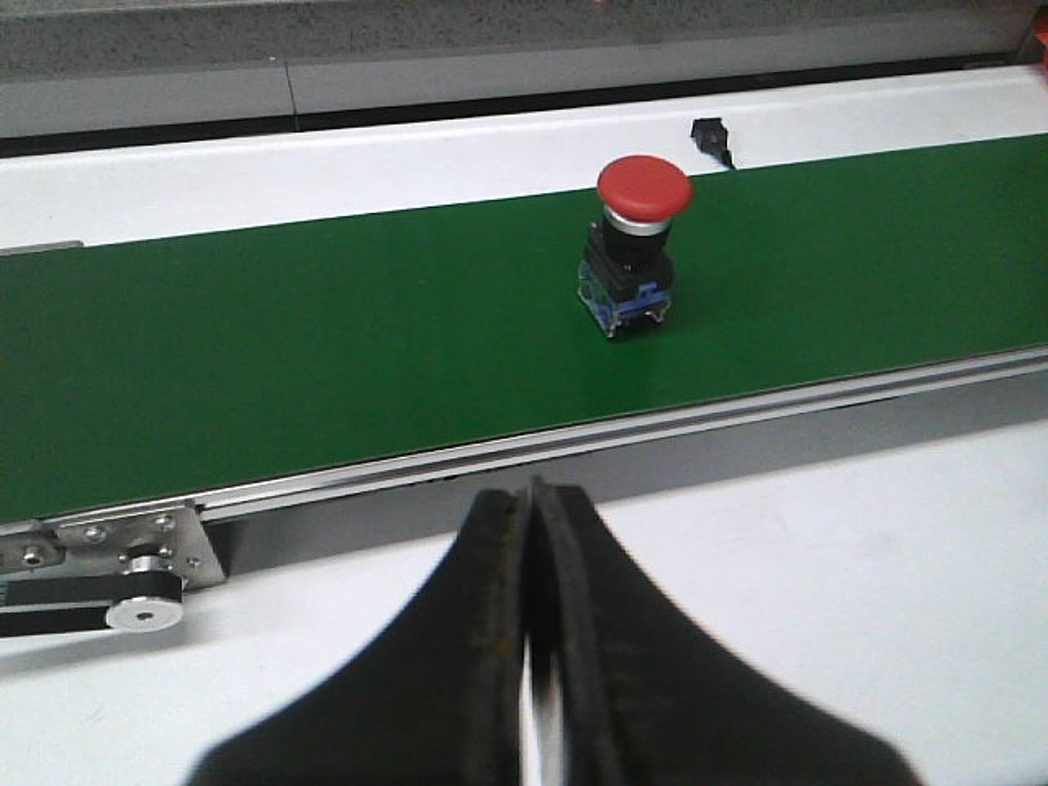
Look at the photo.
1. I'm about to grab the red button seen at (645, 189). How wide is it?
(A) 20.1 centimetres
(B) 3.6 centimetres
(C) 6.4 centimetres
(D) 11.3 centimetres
B
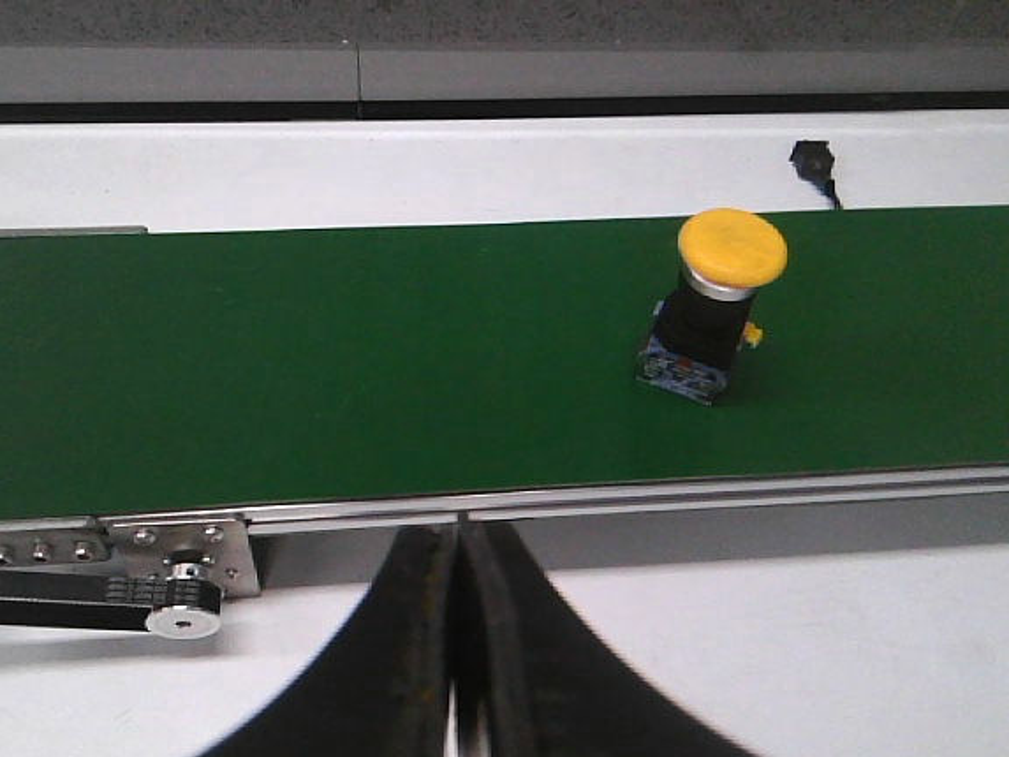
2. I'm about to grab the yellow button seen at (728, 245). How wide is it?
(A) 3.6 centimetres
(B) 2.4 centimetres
A
